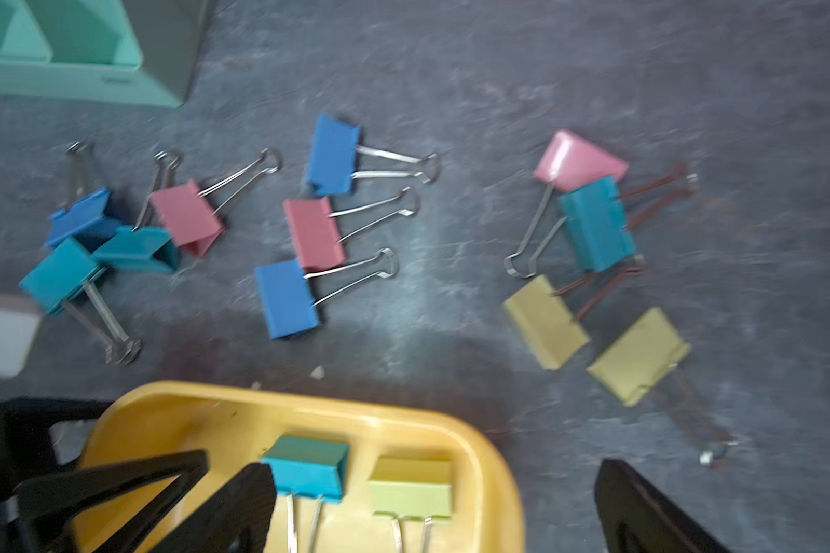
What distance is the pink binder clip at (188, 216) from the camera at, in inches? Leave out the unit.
10.7
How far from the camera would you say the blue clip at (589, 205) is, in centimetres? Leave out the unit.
22.7
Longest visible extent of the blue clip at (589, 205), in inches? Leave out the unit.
2.0
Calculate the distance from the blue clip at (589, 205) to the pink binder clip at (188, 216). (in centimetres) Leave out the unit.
29.6
